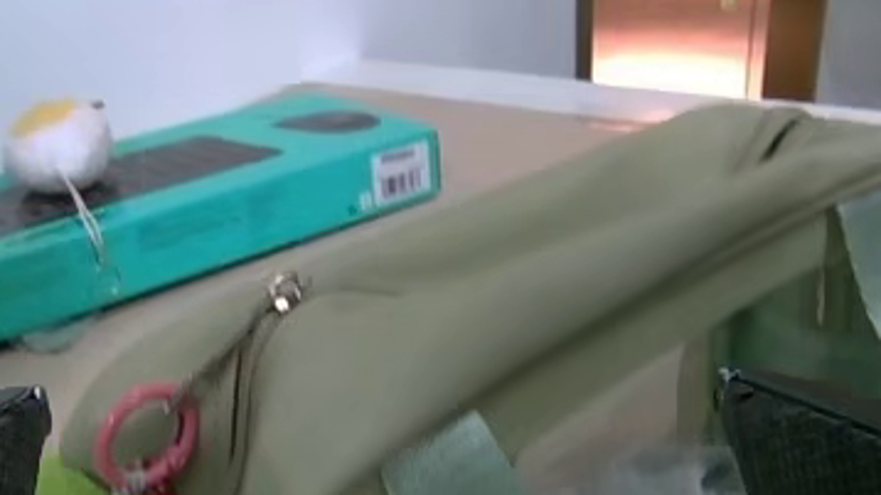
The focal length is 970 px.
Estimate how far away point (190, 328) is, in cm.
19.7
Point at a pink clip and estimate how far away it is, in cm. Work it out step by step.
Location: (166, 469)
Edges: (107, 481), (188, 399)
Apparent size = sqrt((188 - 107)**2 + (481 - 399)**2) = 115 px
Real size ~ 2.1 cm
Distance from the camera = focal length * real size / apparent size = 970 * 2.1 / 115 = 17.7 cm
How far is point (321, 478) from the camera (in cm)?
16.0
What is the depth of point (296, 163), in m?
0.577
